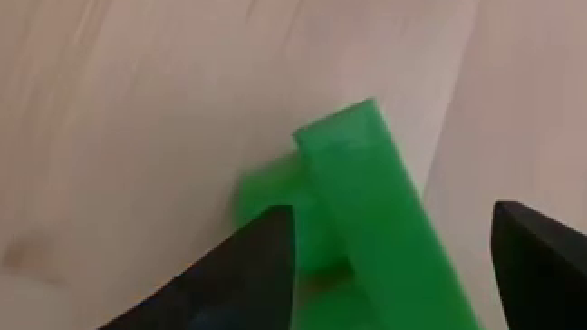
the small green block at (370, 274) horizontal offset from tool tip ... 3 mm to the left.
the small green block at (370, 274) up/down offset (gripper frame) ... 10 mm down.
